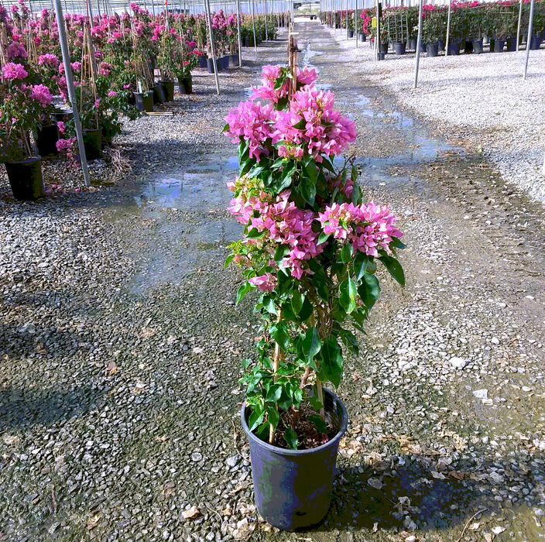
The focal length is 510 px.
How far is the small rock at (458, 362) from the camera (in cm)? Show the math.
Opposite edges: (450, 358), (465, 366)
Actual size ≈ 9.0 cm
Apparent size = √((465 - 450)² + (366 - 358)²) = 17 px
Depth = focal length · actual size / apparent size = 510 · 9.0 / 17 = 270.0 cm
